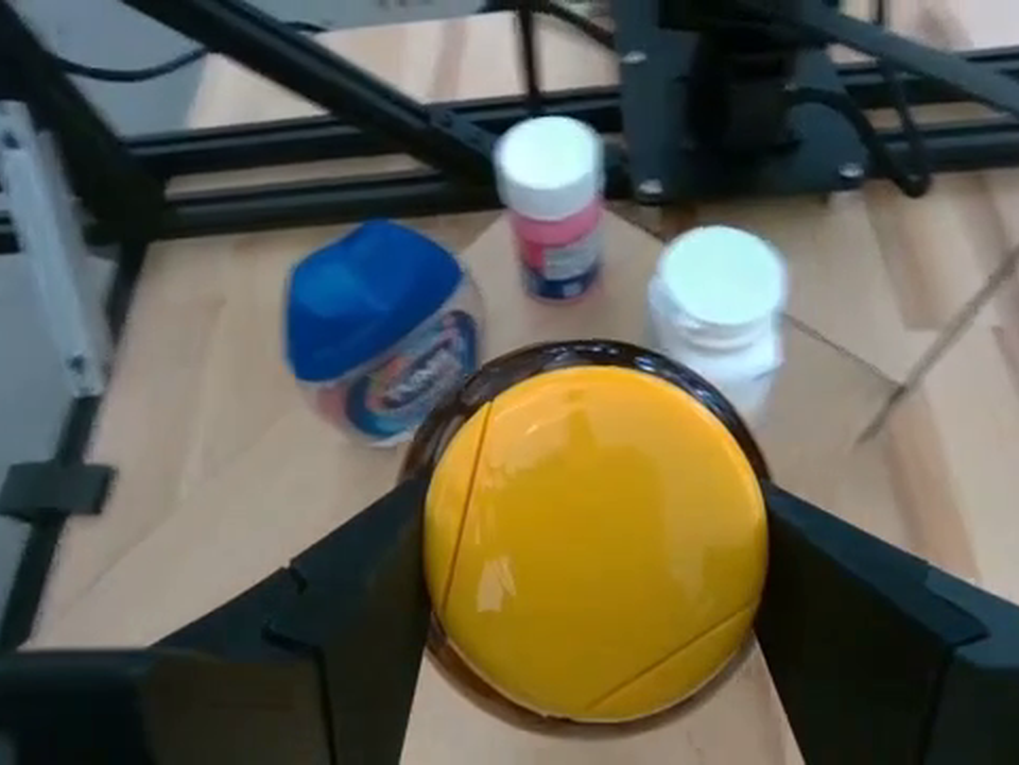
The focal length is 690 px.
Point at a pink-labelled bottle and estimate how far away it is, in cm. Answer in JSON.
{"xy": [548, 149], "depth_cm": 26.9}
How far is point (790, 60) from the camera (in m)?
0.338
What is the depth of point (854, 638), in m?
0.074
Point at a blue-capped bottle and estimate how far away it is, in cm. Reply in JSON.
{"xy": [385, 298], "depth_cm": 22.9}
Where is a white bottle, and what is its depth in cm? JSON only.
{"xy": [718, 283], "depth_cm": 21.5}
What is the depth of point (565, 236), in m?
0.282
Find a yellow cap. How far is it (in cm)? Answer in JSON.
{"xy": [597, 540], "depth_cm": 8.7}
